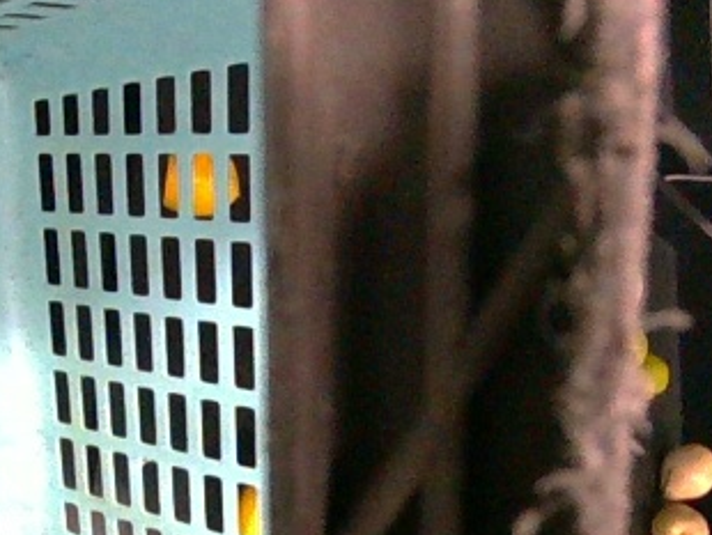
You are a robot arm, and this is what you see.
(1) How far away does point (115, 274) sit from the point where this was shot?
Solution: Maybe 31cm.
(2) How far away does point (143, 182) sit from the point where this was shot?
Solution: Maybe 29cm.
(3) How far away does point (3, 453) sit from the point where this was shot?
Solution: Maybe 34cm.
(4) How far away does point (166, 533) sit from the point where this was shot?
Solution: Maybe 32cm.
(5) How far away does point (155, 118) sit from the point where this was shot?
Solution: Maybe 28cm.
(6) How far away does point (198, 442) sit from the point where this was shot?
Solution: Maybe 30cm.
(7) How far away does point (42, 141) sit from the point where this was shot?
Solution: Looks like 32cm.
